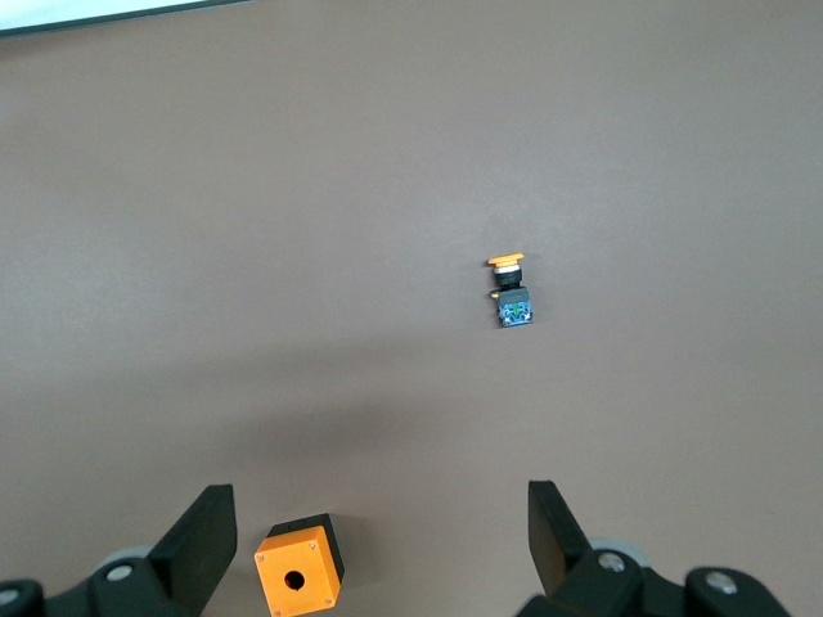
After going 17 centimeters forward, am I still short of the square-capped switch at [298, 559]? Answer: yes
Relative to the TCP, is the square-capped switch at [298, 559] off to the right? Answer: no
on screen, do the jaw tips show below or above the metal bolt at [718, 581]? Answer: In the photo, the jaw tips are above the metal bolt at [718, 581].
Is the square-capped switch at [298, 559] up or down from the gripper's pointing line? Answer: Shift down.
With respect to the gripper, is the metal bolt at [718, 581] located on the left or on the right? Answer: Hmm, right.
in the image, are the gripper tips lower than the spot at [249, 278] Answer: Yes.
